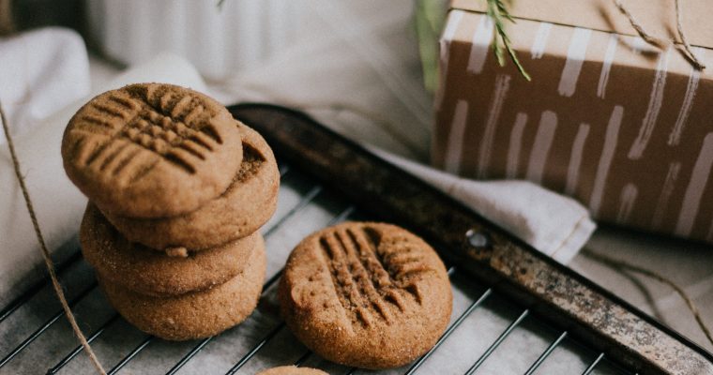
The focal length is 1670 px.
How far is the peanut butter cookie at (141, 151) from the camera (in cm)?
46.9
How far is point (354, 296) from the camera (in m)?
0.515
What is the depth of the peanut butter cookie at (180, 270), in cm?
49.0
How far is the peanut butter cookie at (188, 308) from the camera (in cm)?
50.7
